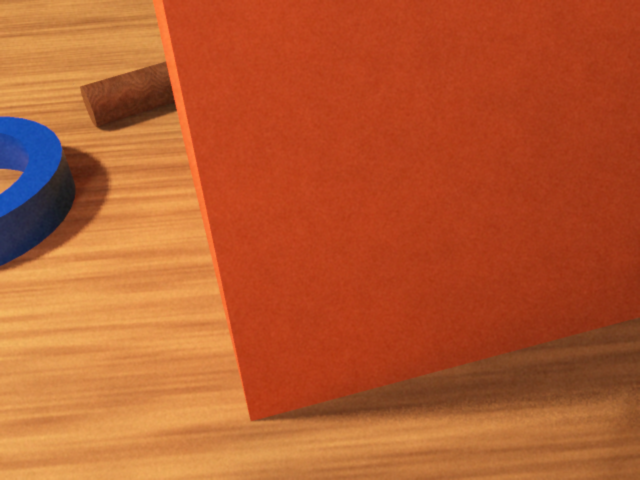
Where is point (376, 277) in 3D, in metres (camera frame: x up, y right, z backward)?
(-0.012, 0.018, -0.215)

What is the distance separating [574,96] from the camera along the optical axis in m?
0.191

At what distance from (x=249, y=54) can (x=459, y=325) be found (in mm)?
130

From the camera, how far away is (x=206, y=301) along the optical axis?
11.45 inches

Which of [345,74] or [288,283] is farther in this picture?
[288,283]

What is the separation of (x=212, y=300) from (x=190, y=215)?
0.062 meters

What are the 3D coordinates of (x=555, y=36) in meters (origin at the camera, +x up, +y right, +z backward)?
(0.053, 0.061, -0.177)

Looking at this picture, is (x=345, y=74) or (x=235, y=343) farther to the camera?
(x=235, y=343)

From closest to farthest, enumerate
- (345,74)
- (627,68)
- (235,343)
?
(345,74) < (627,68) < (235,343)

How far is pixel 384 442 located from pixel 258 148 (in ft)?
0.385

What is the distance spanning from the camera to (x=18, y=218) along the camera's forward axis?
312mm

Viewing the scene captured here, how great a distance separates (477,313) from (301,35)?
0.413 ft

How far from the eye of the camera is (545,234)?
22.4 cm

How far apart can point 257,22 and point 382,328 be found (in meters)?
0.117

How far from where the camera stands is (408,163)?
0.190 meters

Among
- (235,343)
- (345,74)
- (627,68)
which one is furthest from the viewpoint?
(235,343)

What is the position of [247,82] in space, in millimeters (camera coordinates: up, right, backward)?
(37, -17, -161)

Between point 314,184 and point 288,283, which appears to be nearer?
point 314,184

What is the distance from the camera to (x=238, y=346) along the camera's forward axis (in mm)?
218

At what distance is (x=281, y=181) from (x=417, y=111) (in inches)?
1.59

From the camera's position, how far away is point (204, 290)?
11.66 inches

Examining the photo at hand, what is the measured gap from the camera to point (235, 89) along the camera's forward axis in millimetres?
162

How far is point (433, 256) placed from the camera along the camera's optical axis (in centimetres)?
21.6
